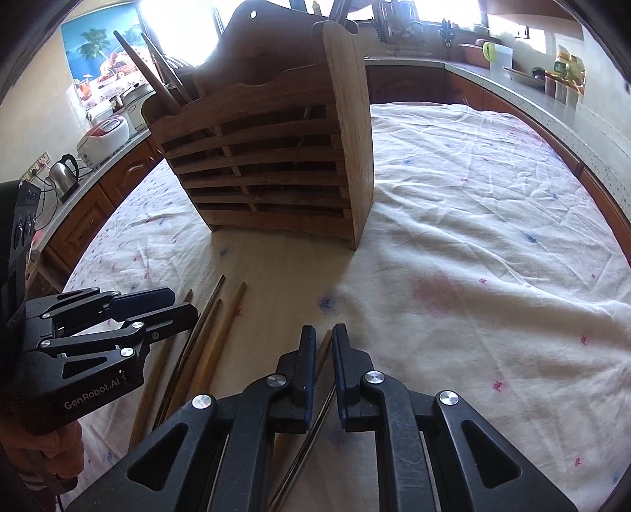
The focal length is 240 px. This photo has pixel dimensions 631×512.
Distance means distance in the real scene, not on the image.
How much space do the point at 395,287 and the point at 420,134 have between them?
23.4 centimetres

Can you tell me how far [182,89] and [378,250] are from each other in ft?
0.640

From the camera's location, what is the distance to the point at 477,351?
0.337 ft

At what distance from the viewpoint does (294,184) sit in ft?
0.455

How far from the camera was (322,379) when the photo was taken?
0.115m

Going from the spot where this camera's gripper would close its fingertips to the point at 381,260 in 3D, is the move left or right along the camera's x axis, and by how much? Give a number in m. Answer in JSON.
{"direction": "right", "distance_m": 0.038}

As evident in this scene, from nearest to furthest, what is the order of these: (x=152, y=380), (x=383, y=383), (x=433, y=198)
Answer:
(x=383, y=383)
(x=152, y=380)
(x=433, y=198)

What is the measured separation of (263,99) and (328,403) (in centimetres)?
15.1

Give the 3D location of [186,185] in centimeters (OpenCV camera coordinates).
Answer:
(-10.8, -6.9, 16.6)

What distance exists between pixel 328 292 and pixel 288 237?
5.9 cm

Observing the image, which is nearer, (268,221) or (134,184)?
(268,221)

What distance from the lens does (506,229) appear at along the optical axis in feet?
0.473

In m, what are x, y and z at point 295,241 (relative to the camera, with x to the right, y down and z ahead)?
(-0.018, -0.021, 0.176)

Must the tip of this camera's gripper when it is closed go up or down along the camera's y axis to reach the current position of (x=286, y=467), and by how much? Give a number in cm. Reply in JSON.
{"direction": "down", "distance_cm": 5.8}

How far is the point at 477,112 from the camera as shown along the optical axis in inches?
11.72

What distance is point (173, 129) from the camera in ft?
0.399

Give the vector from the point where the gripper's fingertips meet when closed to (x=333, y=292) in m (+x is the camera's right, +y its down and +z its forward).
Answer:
(0.007, -0.023, 0.015)

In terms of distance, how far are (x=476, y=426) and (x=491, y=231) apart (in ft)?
0.483

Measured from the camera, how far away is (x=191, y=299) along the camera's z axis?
0.162 metres

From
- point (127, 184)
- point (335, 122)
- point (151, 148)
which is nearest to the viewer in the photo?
point (335, 122)

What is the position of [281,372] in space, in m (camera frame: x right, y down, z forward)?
(-0.014, 0.038, 0.084)

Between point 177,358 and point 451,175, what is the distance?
0.272 m

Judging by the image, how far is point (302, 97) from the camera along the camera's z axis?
8.9 centimetres

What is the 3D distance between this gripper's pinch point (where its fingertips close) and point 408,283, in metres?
0.059

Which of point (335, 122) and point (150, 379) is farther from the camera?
point (150, 379)

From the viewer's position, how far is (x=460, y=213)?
0.162m

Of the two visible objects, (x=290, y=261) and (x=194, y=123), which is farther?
(x=290, y=261)
